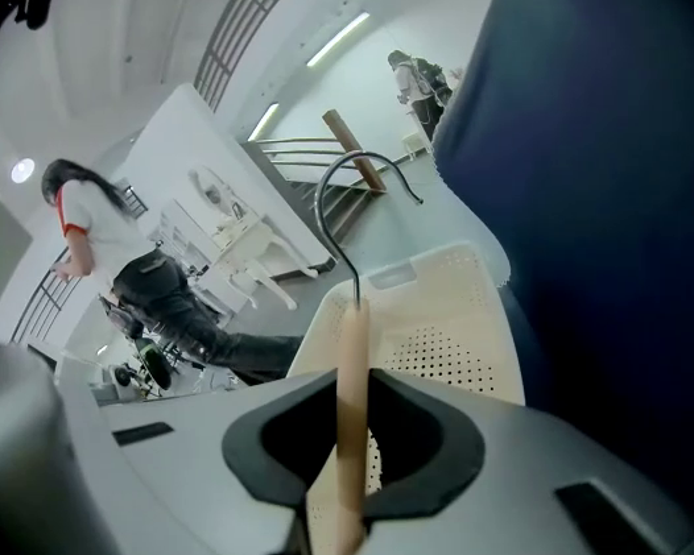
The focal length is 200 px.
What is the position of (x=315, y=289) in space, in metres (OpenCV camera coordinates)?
(-0.278, 0.106, 1.766)

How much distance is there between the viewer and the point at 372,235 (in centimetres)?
181.8

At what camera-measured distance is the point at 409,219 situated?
5.317 feet

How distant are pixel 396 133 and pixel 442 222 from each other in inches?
103.87

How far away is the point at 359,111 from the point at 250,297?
349.4 centimetres

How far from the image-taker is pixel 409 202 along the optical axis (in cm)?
185.4

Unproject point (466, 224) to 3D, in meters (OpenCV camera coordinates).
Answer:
(0.768, -0.341, 1.127)

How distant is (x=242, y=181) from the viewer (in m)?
1.423

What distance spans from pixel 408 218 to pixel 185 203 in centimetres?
282.2

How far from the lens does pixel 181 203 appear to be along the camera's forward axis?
7.440ft

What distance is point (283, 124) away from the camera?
140.23 inches

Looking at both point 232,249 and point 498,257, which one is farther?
point 232,249

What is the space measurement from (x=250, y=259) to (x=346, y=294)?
1430 mm

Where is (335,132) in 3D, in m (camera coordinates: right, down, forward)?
(-0.160, -1.789, 2.122)

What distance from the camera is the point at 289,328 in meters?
1.580

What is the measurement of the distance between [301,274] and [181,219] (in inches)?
81.73

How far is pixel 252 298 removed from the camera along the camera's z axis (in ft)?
7.890

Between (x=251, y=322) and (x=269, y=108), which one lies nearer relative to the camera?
(x=251, y=322)

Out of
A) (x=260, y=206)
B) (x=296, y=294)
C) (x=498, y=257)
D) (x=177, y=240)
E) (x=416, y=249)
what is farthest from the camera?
(x=177, y=240)

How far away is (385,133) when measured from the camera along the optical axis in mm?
2979

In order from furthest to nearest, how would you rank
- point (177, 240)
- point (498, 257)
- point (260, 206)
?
point (177, 240)
point (260, 206)
point (498, 257)

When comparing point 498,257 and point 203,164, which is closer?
point 498,257

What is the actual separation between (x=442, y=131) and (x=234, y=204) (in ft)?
6.183
